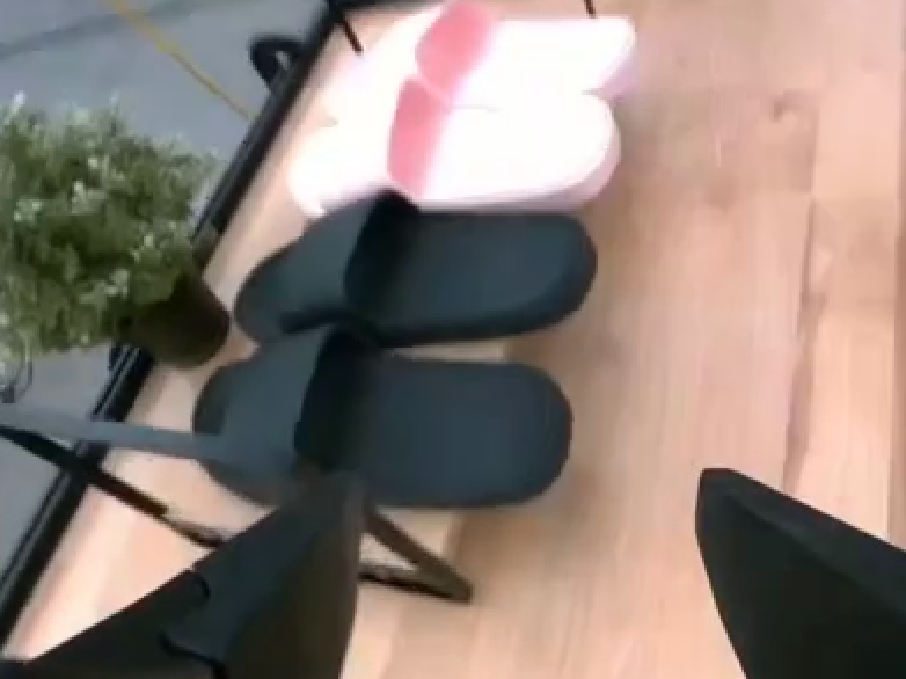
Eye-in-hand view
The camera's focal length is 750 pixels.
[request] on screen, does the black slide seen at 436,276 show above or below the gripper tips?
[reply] above
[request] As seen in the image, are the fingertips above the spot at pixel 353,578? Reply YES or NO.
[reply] YES
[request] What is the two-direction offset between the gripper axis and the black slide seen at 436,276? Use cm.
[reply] 2.3cm to the left, 4.8cm down
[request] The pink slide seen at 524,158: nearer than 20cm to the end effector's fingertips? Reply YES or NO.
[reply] NO
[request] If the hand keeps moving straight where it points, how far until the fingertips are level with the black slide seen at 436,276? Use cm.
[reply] 34.0cm
